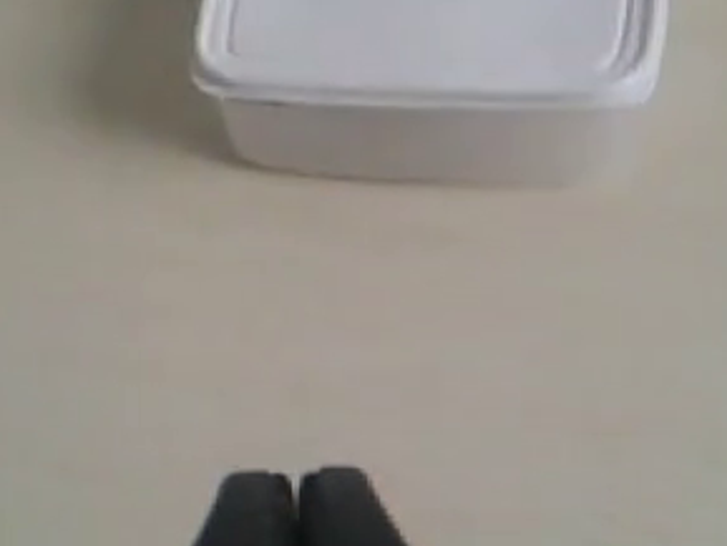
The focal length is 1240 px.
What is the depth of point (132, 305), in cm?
52.7
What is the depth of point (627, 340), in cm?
47.9
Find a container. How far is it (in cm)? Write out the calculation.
Location: (436, 3)
Endpoints: (200, 12), (665, 28)
Apparent size = √((665 − 200)² + (28 − 12)²) = 465 px
True size ≈ 18.9 cm
Distance from the camera = focal length × true size / apparent size = 1240 × 18.9 / 465 = 50.4 cm
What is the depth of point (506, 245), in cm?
51.4
